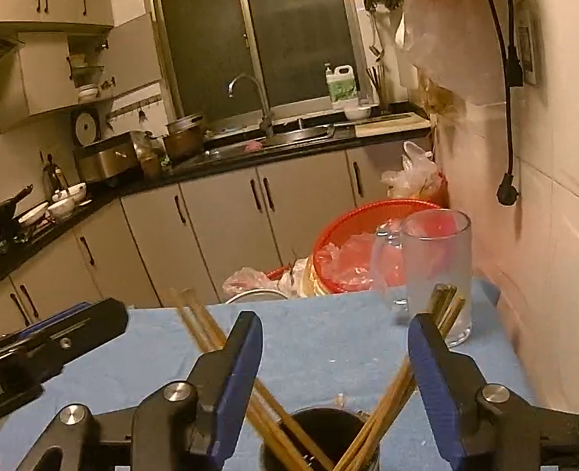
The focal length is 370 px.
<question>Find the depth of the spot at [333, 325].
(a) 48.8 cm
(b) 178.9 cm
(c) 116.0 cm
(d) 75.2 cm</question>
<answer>(a) 48.8 cm</answer>
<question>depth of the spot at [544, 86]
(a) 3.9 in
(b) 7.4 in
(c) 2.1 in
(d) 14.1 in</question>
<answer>(d) 14.1 in</answer>
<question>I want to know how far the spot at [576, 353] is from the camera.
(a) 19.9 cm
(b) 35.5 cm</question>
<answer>(b) 35.5 cm</answer>
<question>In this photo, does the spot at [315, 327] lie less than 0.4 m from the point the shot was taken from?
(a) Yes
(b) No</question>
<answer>(b) No</answer>
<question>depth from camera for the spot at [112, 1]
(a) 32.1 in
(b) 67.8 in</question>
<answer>(b) 67.8 in</answer>
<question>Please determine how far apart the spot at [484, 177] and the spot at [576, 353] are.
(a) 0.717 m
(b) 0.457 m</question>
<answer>(b) 0.457 m</answer>
